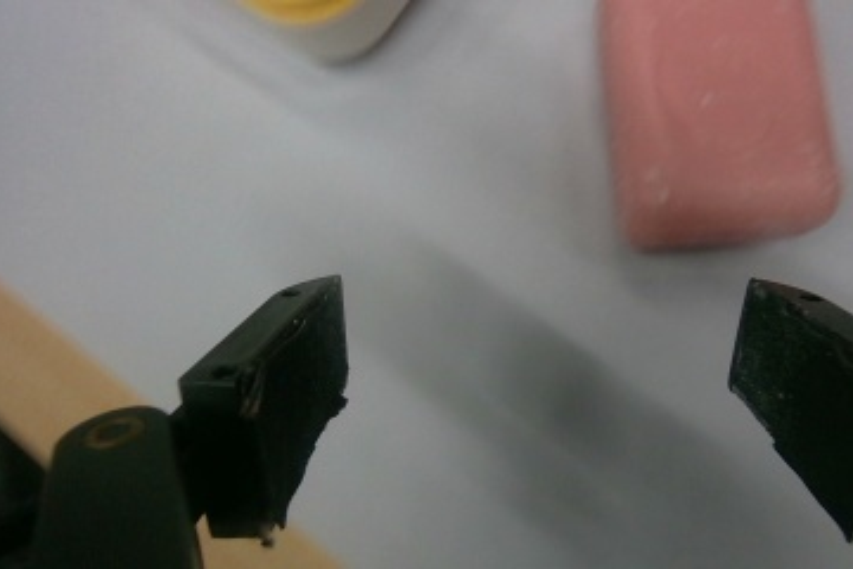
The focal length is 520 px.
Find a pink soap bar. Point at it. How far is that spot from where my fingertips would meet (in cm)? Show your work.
Where the fingertips would meet: at (528, 314), depth ≈ 11.2 cm
Pink soap bar: at (726, 176), depth ≈ 12.7 cm
Forward = object depth - fingertip depth = 12.7 - 11.2 = 1.5 cm
Right of the fingertips ≈ 5.0 cm
Down from the fingertips ≈ -3.3 cm
Distance = sqrt(forward^2 + right^2 + down^2) = sqrt(1.5^2 + 5.0^2 + (-3.3)^2) = 6.2 cm
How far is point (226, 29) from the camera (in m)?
0.181
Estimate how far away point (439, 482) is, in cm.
15.1
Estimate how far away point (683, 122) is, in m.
0.130
